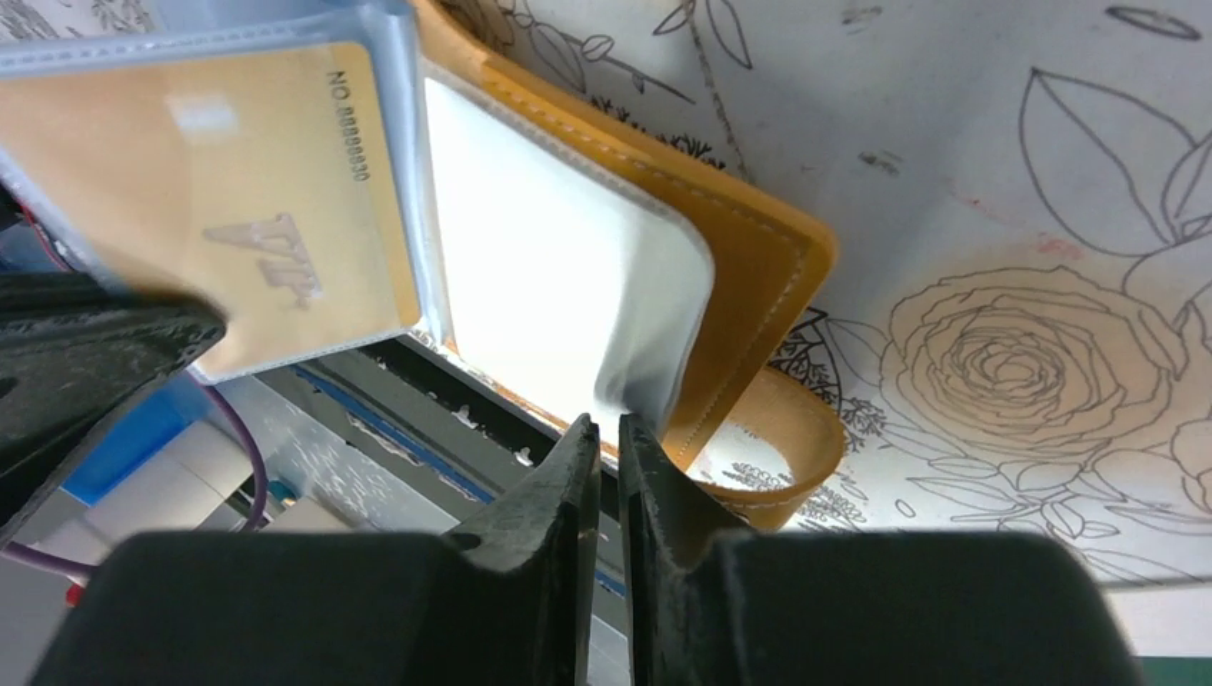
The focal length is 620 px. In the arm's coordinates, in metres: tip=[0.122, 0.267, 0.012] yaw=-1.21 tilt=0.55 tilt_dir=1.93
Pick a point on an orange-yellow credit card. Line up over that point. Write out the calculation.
Orange-yellow credit card: pixel (207, 165)
Going straight down, the gripper lands at: (627, 400)
Gap right in the image ≈ -0.064 m
Gap up in the image ≈ 0.067 m
Image right, in the arm's axes = (cos(yaw), sin(yaw)) = (cos(-1.21), sin(-1.21)) = (0.353, -0.936)
Image up, in the arm's axes = (-sin(yaw), cos(yaw)) = (0.936, 0.353)
Move = gap right * image right + gap up * image up = -0.064 * (0.353, -0.936) + 0.067 * (0.936, 0.353) = (0.040, 0.084) m
New position = tip + move = (0.122, 0.267) + (0.040, 0.084) = (0.162, 0.351) m
Distance to move = sqrt(0.040^2 + 0.084^2) = 0.093 m
Already lined up (within 0.02 m)? 0.093 >= 0.02, so no
